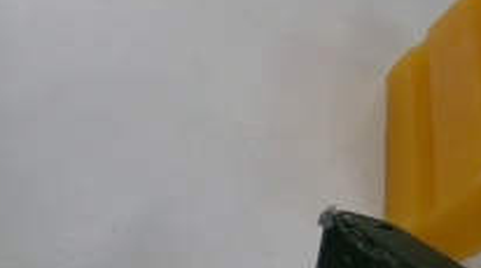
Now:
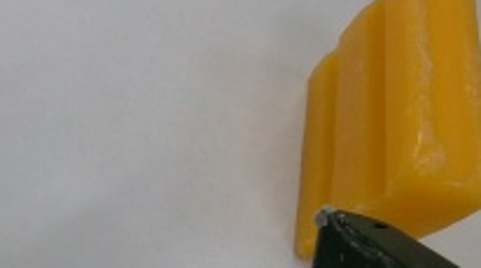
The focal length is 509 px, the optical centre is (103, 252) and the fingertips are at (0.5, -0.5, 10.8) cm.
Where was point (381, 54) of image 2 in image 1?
out of view
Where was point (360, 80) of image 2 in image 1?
[467, 59]
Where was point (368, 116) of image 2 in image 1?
out of view
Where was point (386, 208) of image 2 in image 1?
out of view
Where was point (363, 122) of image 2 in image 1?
[476, 96]
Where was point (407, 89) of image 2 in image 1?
out of view
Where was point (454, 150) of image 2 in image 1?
out of view
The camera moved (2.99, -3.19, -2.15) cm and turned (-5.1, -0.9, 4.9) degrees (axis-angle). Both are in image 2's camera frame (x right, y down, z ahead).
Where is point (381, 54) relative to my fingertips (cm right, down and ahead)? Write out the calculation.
Match in image 1: out of view, so can't triangulate
Depth ≈ 19.3 cm
Right of the camera ≈ 10.7 cm
Down from the camera ≈ -7.6 cm
From the fingertips = (right, down, depth) − fingertips = (10.7, -7.6, 19.3) − (0.5, -0.5, 10.8) = (10.2, -7.1, 8.5) cm
Between the fingers? no
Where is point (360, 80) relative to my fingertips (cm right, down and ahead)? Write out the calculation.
Match in image 1: (467, 59)
Lens distortion: small
Corrected for the turn = (467, 59) rotated by (5.1, 0.9, -4.9) degrees = (474, -30)
Parallax in x = 474 − 360 = 114 px
Pixels from centre = 474 − 103 = 371 px
Depth = (focal length × move right − pixels from centre × move ahead) / parallax = (509 × 2.99 − 371 × (-2.15)) / 114 = (1521.91 − (-797.65)) / 114 = 2319.56 / 114 = 20.3 cm
Right of the camera = (x − centre x) × depth / focal length = (360 − 103) × 20.3 / 509 = 10.2 cm
Down from the camera = (y − centre y) × depth / focal length = (80 − 252) × 20.3 / 509 = -6.9 cm
From the fingertips = (right, down, depth) − fingertips = (10.2, -6.9, 20.3) − (0.5, -0.5, 10.8) = (9.7, -6.4, 9.5) cm
Between the fingers? no
